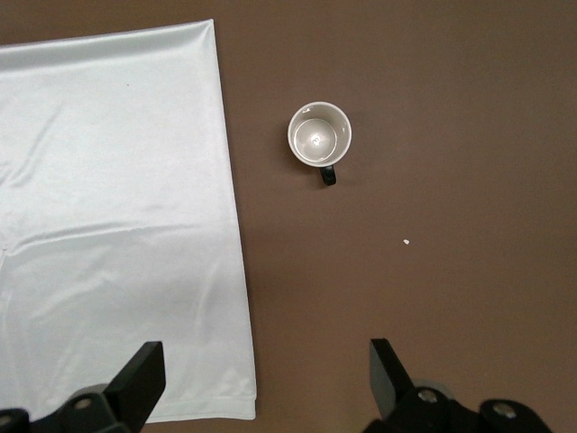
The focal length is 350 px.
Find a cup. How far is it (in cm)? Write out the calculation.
Location: (319, 128)
Opposite edges: (308, 164), (331, 103)
Size in pixels = √((331 - 308)² + (164 - 103)²) = 65 px
Physical size ≈ 10.3 cm
Depth = focal length · physical size / size in pixels = 350 · 10.3 / 65 = 55.5 cm
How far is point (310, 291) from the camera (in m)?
0.630
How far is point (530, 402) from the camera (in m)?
0.652
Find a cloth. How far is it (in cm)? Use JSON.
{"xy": [121, 257], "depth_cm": 62.6}
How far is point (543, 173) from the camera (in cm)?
59.9
